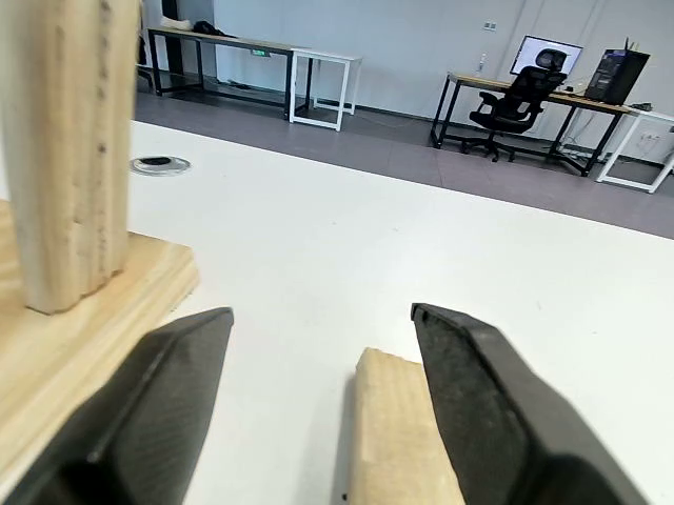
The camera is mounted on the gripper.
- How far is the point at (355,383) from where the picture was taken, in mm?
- roughly 152 millimeters
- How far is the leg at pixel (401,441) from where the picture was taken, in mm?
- roughly 116 millimeters
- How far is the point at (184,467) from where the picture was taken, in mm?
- roughly 69 millimeters
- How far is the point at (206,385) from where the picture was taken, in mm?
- roughly 81 millimeters
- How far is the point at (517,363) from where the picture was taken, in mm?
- roughly 63 millimeters
